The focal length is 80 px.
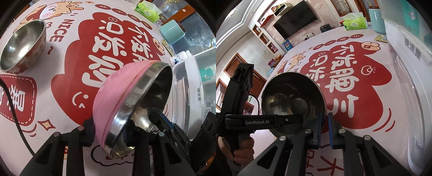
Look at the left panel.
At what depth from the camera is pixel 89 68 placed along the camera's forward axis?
0.457 ft

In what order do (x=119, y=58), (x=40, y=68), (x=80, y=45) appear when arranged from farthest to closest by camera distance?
(x=119, y=58) > (x=80, y=45) > (x=40, y=68)

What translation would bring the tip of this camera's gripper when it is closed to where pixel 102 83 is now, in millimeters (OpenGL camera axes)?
(-8, 48, -12)

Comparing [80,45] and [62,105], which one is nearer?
[62,105]

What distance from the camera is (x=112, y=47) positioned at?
16.2cm

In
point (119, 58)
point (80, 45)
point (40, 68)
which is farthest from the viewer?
point (119, 58)

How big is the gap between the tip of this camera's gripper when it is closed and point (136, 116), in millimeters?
51

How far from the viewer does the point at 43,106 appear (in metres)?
0.105

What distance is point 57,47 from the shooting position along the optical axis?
124 mm

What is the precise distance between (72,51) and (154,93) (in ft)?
0.551

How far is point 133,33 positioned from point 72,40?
17.9cm

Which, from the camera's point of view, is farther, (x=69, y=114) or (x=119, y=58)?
(x=119, y=58)

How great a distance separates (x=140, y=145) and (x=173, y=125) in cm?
11.9

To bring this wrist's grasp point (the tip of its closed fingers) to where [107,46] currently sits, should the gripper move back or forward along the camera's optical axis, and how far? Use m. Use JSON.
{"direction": "forward", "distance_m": 0.028}

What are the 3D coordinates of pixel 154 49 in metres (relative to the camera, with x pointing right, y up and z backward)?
(0.155, 0.139, -0.216)

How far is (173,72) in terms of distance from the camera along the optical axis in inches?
8.42

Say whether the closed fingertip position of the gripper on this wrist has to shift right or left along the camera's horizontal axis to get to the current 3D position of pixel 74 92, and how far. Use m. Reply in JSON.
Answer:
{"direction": "left", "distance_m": 0.052}

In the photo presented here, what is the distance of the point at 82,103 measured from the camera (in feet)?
0.416

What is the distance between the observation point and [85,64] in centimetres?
13.8

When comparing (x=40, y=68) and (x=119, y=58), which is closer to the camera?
(x=40, y=68)

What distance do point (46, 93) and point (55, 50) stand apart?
0.083 meters

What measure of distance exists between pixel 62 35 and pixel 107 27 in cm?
11.6

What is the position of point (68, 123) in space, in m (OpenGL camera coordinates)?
(-0.062, -0.050, -0.114)

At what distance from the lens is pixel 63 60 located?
12.6cm

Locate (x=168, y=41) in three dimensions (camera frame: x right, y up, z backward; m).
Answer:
(0.311, 0.254, -0.279)

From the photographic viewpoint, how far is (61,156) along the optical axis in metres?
0.048

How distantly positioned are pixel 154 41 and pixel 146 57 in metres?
0.121
